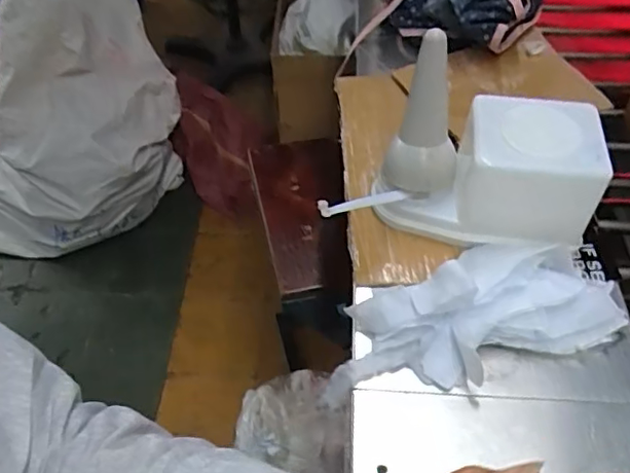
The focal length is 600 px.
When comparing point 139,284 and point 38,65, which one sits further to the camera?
point 139,284

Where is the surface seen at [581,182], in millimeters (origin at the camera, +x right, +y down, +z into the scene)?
(217, -44, 492)

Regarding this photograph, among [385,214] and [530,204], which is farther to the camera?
[385,214]

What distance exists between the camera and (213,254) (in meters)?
1.594

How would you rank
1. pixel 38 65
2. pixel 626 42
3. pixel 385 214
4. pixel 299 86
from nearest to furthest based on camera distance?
1. pixel 385 214
2. pixel 626 42
3. pixel 38 65
4. pixel 299 86

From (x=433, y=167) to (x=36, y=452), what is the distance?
0.387 meters

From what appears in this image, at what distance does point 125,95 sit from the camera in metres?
1.435

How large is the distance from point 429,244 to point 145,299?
3.501ft

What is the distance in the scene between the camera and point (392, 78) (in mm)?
735

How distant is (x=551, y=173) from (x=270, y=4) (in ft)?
6.267

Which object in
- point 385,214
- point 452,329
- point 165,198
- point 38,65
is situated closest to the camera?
point 452,329

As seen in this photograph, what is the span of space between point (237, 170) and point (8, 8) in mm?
697

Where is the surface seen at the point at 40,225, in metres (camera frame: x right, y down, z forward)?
(-0.680, -0.027, 1.455)

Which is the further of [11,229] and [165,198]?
[165,198]

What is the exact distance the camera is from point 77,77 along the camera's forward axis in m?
1.338

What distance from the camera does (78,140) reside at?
135.1 centimetres

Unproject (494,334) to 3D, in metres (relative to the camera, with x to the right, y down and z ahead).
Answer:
(0.145, 0.079, 0.486)

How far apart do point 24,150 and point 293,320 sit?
74.4cm

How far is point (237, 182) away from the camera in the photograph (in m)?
1.675

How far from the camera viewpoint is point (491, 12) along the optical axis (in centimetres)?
69.8

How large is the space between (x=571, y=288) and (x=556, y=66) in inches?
13.99

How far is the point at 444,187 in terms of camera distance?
1.804 feet

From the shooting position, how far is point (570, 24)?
3.142 ft
